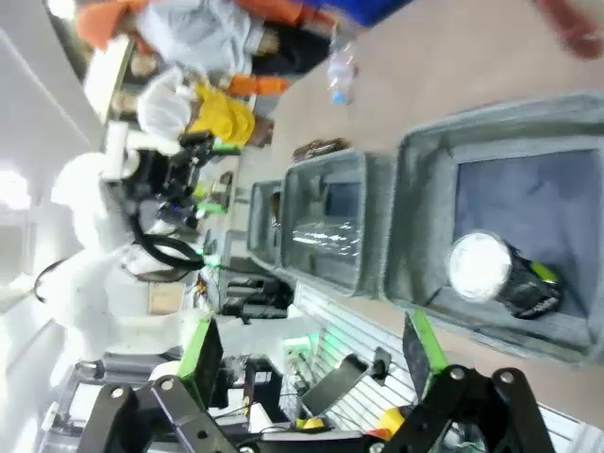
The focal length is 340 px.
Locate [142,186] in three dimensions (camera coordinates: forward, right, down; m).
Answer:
(0.462, -0.235, -0.069)

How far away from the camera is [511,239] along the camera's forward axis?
1.084 feet

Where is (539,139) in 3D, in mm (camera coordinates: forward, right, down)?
(294, 252, -100)

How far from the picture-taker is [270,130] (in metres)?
2.561

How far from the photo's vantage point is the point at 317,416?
632mm

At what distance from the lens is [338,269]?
25.70 inches

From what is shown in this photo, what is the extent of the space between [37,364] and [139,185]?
11.343ft

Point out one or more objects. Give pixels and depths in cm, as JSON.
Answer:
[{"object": "dark can", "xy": [499, 274], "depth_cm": 22.9}]

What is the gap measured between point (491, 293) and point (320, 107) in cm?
71.8

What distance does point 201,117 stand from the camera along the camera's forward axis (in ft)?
7.814

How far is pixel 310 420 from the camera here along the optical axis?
0.892 meters

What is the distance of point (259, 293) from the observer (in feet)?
8.285

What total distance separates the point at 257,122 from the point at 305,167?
6.736 feet

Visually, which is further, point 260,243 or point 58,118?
point 58,118

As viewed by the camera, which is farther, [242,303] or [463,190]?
[242,303]

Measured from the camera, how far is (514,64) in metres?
0.333

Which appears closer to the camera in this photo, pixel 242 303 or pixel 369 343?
pixel 369 343

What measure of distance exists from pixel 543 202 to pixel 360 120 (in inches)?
17.15
